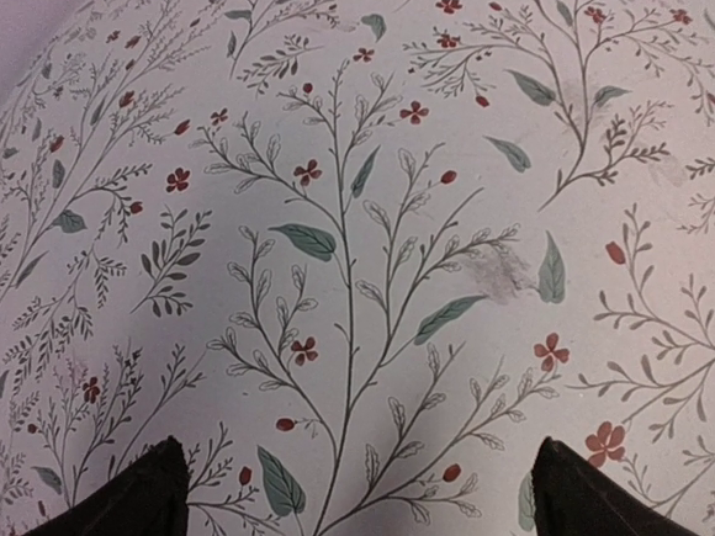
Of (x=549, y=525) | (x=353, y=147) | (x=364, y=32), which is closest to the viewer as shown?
(x=549, y=525)

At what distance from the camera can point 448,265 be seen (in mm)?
176

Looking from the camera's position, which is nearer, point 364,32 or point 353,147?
point 353,147

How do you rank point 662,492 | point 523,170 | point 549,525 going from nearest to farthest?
point 549,525, point 662,492, point 523,170

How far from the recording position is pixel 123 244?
0.21m

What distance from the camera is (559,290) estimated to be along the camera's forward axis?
0.533 feet

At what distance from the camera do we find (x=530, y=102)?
0.19 m

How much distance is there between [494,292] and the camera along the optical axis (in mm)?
168

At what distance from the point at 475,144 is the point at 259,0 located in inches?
7.96

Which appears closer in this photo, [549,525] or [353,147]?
[549,525]

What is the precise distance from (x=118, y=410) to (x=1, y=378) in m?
0.12

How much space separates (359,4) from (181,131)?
141 millimetres

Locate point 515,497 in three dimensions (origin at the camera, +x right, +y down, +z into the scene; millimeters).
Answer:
(62, 91, 141)

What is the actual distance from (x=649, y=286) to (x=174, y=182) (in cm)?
24.8

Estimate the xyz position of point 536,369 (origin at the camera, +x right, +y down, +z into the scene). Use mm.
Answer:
(72, 41, 155)

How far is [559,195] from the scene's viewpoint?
175mm

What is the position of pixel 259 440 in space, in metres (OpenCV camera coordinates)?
(-0.042, 0.075, 0.168)

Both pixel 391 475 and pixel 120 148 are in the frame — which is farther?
pixel 120 148

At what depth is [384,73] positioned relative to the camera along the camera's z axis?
0.21m

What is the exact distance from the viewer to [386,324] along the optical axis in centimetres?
17.3

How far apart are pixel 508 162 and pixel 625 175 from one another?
0.196 ft

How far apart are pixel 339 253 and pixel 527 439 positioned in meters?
0.11

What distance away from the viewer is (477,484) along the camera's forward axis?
0.480 feet
